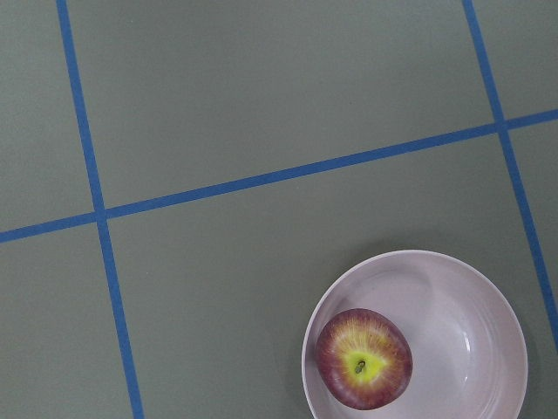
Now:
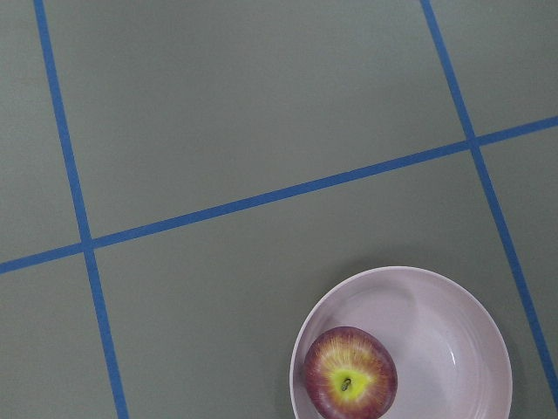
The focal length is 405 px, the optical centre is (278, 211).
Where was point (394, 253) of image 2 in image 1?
[413, 236]
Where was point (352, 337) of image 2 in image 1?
[369, 320]
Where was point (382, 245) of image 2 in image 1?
[401, 228]
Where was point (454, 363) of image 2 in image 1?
[469, 350]
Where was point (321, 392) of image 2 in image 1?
[334, 373]
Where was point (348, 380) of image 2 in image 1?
[362, 362]
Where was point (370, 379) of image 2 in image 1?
[385, 362]
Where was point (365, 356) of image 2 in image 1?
[381, 339]
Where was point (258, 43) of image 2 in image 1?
[282, 12]
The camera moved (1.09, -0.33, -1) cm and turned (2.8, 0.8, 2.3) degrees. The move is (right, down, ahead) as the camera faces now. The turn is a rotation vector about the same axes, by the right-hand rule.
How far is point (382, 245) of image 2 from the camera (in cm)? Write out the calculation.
Same point in image 1: (401, 228)
Lens distortion: small
Without the rotation = (401, 228) rotated by (-2.8, -0.8, -2.3) degrees = (396, 243)
Disparity in x = 396 - 382 = 14 px
Pixels from centre = 396 - 278 = 118 px
Depth = (focal length * move right - pixels from centre * move ahead) / disparity = (405 * 1.09 - 118 * (-1)) / 14 = (441.45 - (-118)) / 14 = 559.45 / 14 = 40.0 cm
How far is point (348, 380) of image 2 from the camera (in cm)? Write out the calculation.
Same point in image 1: (362, 362)
Lens distortion: small
Without the rotation = (362, 362) rotated by (-2.8, -0.8, -2.3) degrees = (364, 381)
Disparity in x = 364 - 348 = 16 px
Pixels from centre = 364 - 278 = 86 px
Depth = (focal length * move right - pixels from centre * move ahead) / disparity = (405 * 1.09 - 86 * (-1)) / 16 = (441.45 - (-86)) / 16 = 527.45 / 16 = 33.0 cm
